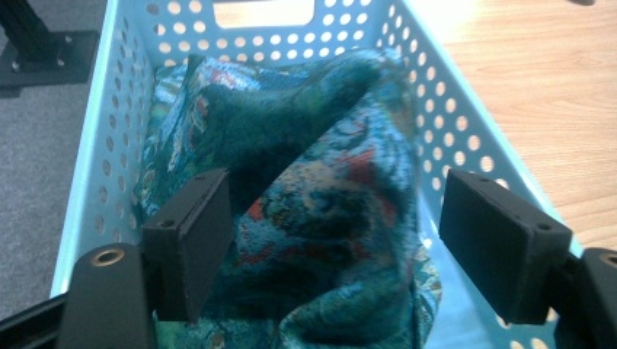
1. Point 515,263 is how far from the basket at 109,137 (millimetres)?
181 millimetres
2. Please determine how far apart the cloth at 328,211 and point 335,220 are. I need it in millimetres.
4 millimetres
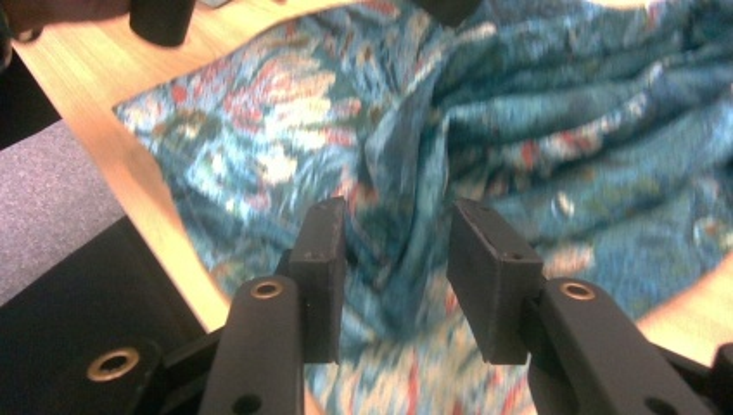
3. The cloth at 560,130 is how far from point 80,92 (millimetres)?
309 millimetres
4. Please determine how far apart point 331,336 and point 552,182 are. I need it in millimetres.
127 millimetres
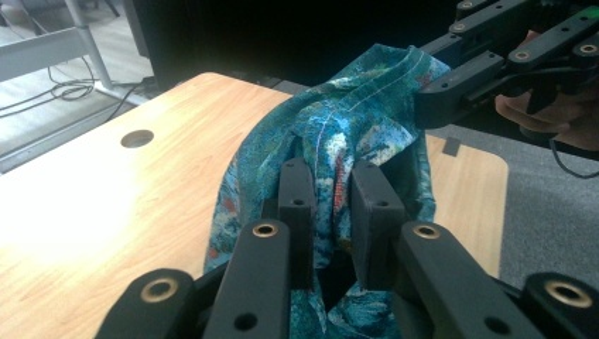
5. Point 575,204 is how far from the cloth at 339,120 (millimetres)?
1583 millimetres
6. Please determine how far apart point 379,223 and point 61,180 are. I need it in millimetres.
480 millimetres
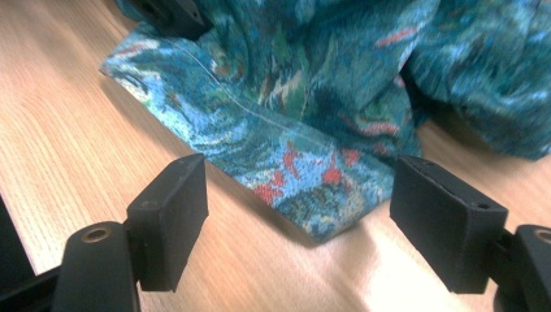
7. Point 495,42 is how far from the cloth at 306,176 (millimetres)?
88 millimetres
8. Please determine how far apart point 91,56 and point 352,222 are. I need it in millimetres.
167 millimetres
